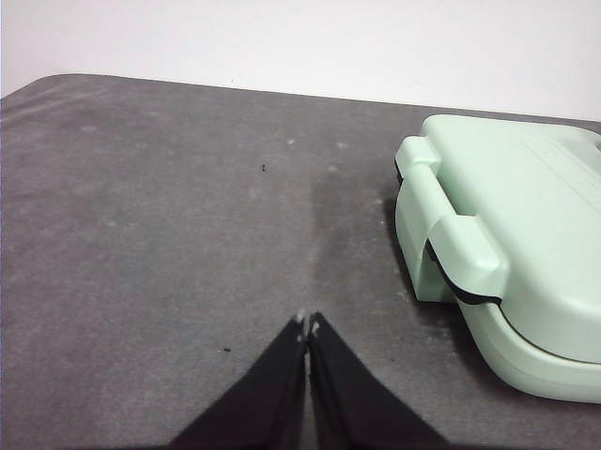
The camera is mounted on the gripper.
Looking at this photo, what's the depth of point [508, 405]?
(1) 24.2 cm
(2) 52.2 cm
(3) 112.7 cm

1

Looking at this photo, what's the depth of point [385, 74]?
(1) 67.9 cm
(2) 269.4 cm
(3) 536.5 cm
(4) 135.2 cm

1

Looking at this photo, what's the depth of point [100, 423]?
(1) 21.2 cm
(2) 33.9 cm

1

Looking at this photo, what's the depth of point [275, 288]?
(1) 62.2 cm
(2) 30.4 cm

2

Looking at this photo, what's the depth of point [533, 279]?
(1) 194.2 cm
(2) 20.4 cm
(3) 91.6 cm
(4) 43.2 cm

2

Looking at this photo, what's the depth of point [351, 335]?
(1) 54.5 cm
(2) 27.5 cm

2

